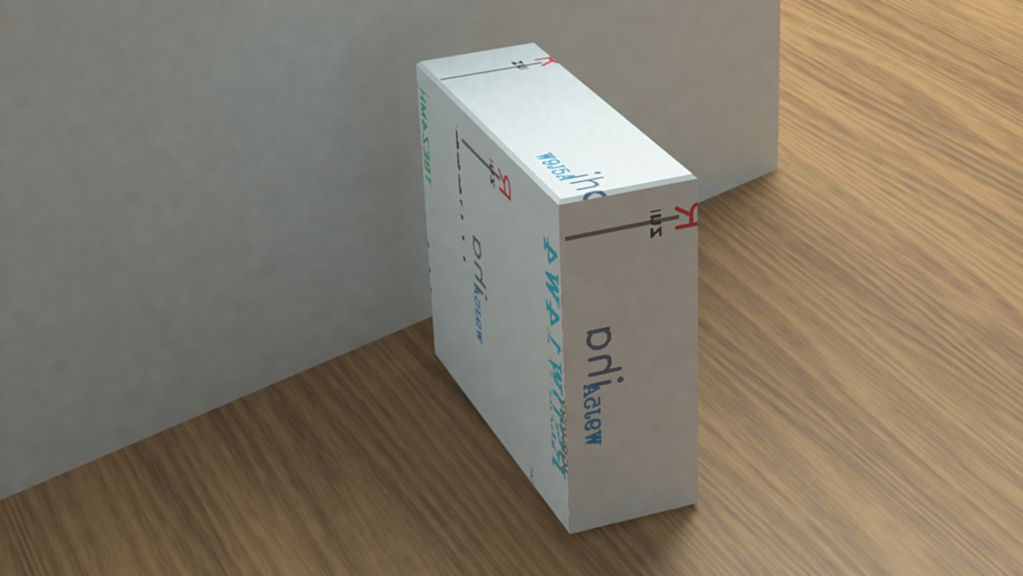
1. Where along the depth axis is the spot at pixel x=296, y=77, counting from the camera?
about 44.1 cm
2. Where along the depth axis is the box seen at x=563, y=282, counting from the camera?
about 37.8 cm
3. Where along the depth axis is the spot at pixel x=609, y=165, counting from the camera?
about 38.4 cm
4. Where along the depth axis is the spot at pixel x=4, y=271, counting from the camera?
about 40.7 cm
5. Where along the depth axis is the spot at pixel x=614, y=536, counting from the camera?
about 40.2 cm
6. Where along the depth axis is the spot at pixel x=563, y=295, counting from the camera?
about 37.9 cm
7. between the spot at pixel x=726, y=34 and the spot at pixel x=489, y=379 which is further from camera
the spot at pixel x=726, y=34
